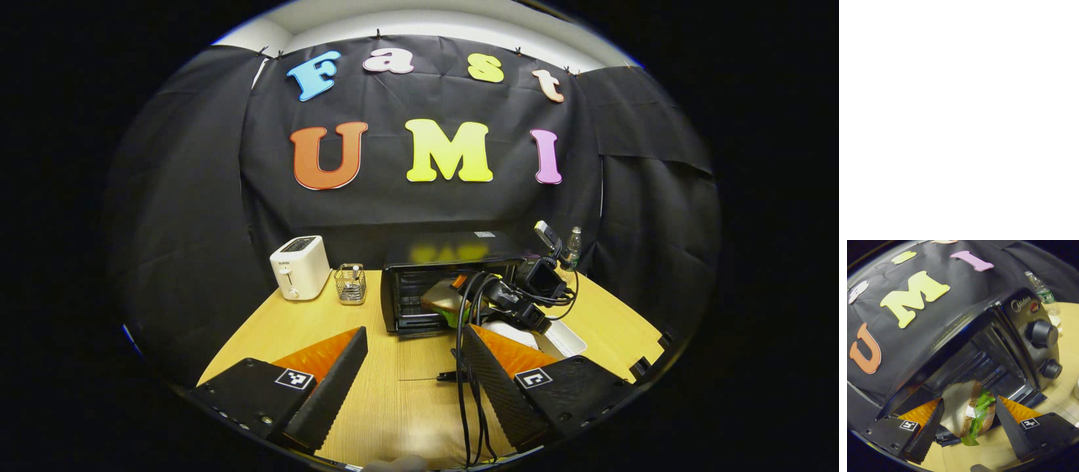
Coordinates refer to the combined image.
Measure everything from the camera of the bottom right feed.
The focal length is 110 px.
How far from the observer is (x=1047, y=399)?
0.401 feet

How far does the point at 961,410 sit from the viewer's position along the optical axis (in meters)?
0.118

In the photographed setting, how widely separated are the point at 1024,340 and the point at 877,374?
74.8cm

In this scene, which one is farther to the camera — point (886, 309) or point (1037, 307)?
point (886, 309)

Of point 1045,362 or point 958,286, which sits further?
point 958,286

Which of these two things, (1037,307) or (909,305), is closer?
(1037,307)

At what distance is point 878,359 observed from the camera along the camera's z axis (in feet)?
1.523

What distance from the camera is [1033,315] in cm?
8.4

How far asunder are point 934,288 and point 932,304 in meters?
0.105

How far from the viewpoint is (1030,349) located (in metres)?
0.101

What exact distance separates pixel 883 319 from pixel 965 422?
0.619 meters

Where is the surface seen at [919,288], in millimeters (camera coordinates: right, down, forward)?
(-228, -396, 390)

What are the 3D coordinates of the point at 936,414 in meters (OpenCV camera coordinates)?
(-0.031, 0.077, 0.100)

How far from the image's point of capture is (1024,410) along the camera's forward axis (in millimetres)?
84

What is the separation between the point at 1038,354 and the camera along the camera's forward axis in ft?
0.351

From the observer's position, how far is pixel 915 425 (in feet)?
0.202

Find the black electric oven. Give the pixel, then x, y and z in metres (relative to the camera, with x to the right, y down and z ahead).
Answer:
(1015, 346), at (0.057, -0.012, 0.102)

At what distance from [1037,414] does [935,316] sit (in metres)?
0.527
